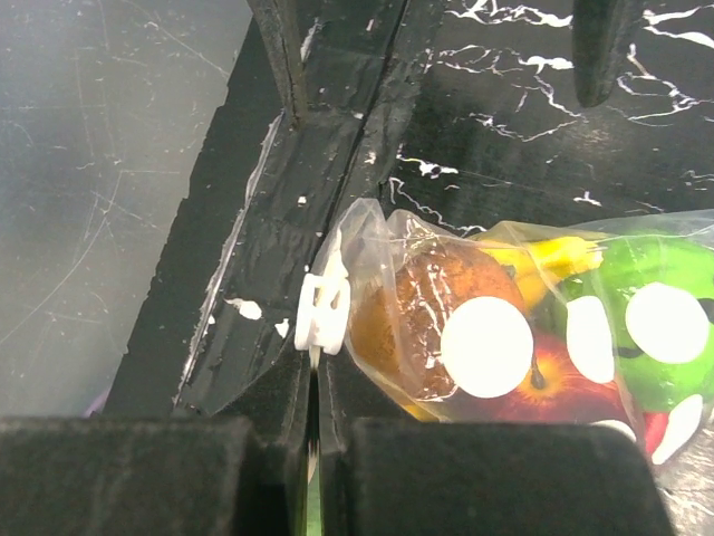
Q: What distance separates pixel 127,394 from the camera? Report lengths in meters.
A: roughly 0.354 m
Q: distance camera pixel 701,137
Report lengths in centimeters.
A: roughly 32.9 cm
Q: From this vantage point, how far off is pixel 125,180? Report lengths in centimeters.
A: roughly 38.8 cm
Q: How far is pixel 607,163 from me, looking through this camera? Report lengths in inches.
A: roughly 13.2 in
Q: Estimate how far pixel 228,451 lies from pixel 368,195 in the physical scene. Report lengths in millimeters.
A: roughly 333 mm
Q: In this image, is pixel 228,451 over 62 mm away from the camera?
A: no
